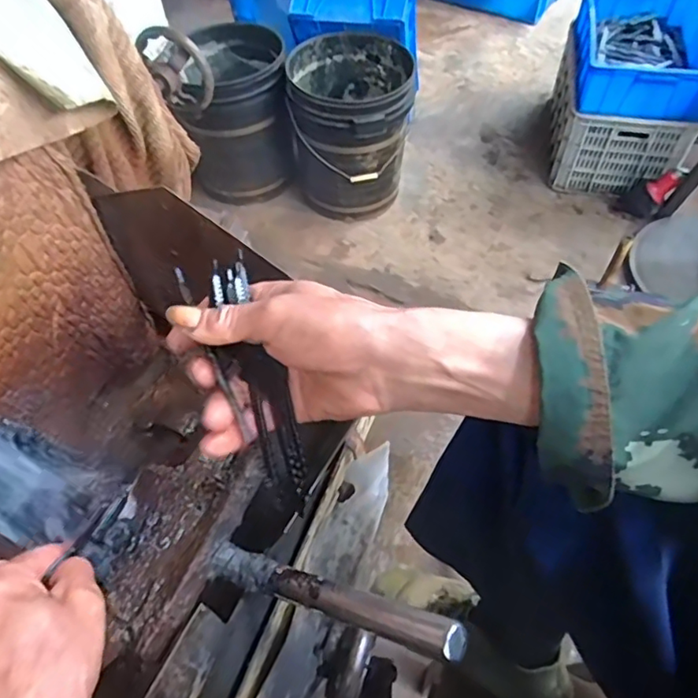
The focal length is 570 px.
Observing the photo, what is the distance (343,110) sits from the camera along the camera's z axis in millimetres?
1523

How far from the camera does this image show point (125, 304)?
22.71 inches

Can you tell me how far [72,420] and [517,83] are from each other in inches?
92.37

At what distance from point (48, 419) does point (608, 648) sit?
50.0cm

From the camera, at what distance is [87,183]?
49.8 centimetres

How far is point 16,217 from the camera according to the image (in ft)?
1.447

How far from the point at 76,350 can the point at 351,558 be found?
0.348 metres

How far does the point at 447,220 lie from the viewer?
1.866 metres

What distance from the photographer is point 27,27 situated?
414 millimetres

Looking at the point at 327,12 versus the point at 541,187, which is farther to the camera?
the point at 541,187

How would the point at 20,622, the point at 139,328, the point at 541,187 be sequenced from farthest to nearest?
the point at 541,187 > the point at 139,328 > the point at 20,622

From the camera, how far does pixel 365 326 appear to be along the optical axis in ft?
0.960

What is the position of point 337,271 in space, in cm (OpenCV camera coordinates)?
(-3.5, -23.1, 168.3)

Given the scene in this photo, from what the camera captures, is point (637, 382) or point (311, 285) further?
point (311, 285)

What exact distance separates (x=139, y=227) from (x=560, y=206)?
1650 millimetres

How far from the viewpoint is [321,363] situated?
297mm

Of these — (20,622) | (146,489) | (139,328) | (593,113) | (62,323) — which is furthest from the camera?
(593,113)

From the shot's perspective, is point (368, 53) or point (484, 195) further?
point (484, 195)

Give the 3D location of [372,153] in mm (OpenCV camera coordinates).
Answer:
(67, -568, 1634)

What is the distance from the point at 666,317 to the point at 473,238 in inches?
61.36

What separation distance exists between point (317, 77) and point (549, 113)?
94.7 centimetres

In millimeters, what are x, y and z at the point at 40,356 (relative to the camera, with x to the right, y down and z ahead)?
(-280, 7, 508)

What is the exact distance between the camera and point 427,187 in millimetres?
1979
